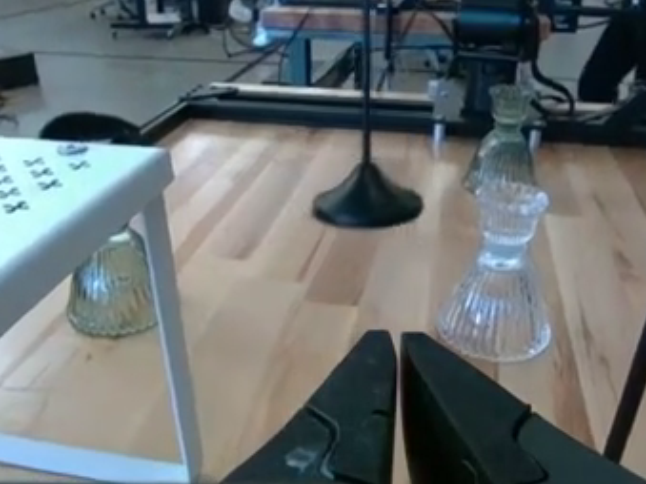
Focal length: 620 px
[request] The spot at 33,336 — depth?
Options: 38.9 centimeters | 68.7 centimeters
[reply] 38.9 centimeters
[request] The spot at 526,450 — depth?
Options: 4.0 centimeters | 10.1 centimeters | 6.4 centimeters | 2.5 centimeters
[reply] 6.4 centimeters
[request] The spot at 254,223 — depth?
Options: 103.6 centimeters | 27.3 centimeters | 53.2 centimeters
[reply] 53.2 centimeters
[request] The spot at 225,345 — depth?
Options: 19.8 centimeters | 10.3 centimeters | 5.4 centimeters | 37.8 centimeters
[reply] 37.8 centimeters
[request] The spot at 267,418 — depth?
Options: 49.6 centimeters | 32.3 centimeters
[reply] 32.3 centimeters
[request] The spot at 523,281 — depth?
Options: 17.5 centimeters | 76.2 centimeters | 159.0 centimeters | 36.5 centimeters
[reply] 36.5 centimeters
[request] What is the depth value of the spot at 130,399?
Options: 3.4 centimeters | 7.3 centimeters | 33.7 centimeters | 15.6 centimeters
[reply] 33.7 centimeters
[request] Give the 3D distance separating the spot at 523,281 and the spot at 267,418.
Options: 16.9 centimeters | 11.4 centimeters | 7.6 centimeters
[reply] 16.9 centimeters
